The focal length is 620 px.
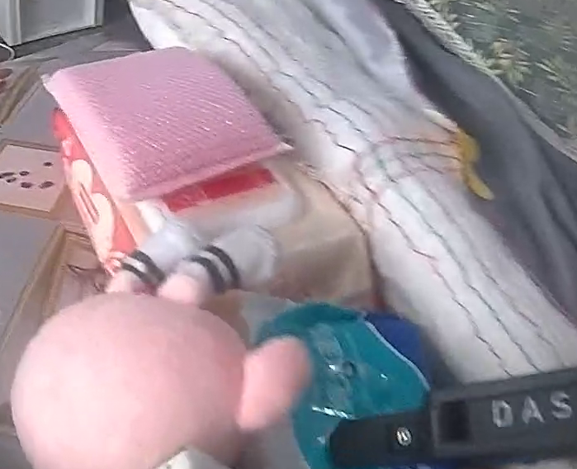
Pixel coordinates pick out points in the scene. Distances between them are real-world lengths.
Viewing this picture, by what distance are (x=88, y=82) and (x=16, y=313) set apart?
0.120 meters

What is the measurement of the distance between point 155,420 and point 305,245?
12.9 centimetres

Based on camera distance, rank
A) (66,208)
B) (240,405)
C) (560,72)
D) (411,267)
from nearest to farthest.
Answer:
1. (240,405)
2. (411,267)
3. (66,208)
4. (560,72)

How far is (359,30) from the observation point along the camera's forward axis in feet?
1.343

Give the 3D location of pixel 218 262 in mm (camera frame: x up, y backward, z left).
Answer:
(-11, -240, 27)

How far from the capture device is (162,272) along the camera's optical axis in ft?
0.797

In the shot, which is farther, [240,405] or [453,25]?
[453,25]

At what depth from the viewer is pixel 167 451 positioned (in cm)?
17.9

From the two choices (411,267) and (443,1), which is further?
(443,1)

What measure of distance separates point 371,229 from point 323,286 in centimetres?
3.7

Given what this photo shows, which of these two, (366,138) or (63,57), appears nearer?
(366,138)

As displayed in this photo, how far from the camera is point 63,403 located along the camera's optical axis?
18.5cm

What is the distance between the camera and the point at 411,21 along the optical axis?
19.58 inches

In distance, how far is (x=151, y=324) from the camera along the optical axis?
20.0 cm

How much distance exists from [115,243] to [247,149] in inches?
2.95

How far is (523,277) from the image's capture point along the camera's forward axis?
286 mm

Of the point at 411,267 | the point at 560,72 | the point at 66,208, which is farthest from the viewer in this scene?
the point at 560,72

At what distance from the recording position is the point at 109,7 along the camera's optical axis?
1.501 m

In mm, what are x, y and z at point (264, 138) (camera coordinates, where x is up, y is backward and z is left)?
(47, -296, 11)

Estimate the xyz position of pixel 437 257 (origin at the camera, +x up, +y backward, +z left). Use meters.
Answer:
(-0.009, -0.284, -0.070)

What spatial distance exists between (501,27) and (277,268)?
33.4cm

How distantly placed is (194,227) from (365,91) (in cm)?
14.3

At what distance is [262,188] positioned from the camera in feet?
0.989
